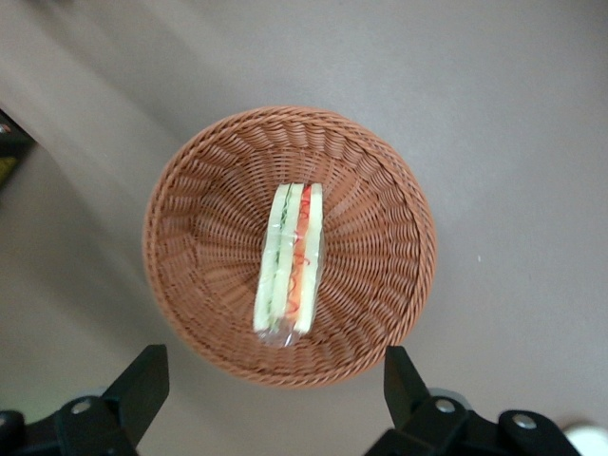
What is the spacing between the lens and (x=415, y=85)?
1.219 ft

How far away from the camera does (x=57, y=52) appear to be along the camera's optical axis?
38.8 centimetres

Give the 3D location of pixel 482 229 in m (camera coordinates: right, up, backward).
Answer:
(0.192, 0.004, -0.402)

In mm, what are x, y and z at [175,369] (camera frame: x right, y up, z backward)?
(-169, -175, -471)

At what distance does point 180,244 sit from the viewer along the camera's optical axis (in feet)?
1.317

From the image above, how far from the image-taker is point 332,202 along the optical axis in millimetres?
385

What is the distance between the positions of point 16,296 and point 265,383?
13.25 inches

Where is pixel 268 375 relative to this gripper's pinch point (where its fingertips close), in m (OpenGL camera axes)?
(-0.029, -0.103, -0.237)

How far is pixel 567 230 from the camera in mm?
396

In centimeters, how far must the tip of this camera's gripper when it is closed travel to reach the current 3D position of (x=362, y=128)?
23.1

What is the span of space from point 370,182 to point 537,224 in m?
0.189

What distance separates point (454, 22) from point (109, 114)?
0.369 metres

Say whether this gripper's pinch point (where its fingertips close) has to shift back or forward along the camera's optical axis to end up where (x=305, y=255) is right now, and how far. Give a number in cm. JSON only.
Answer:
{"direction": "forward", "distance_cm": 16.6}

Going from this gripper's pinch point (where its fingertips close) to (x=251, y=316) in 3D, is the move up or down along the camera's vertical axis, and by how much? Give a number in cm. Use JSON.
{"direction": "down", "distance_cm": 4.6}

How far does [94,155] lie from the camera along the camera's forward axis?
1.349 feet

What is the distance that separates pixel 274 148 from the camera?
38.4cm

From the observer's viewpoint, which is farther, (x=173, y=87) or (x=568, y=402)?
(x=568, y=402)

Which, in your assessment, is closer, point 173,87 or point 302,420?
point 173,87

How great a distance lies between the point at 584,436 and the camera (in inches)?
17.61

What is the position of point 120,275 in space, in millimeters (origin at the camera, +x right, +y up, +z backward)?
(-226, -52, -445)

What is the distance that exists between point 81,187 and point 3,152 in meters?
0.075

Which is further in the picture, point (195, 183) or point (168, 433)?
point (168, 433)

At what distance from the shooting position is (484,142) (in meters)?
0.380

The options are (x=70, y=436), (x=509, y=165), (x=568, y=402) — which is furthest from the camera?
(x=568, y=402)

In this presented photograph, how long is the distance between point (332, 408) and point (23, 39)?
547 mm

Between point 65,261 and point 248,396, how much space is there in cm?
28.2

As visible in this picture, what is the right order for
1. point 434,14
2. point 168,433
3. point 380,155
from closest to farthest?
point 380,155
point 434,14
point 168,433
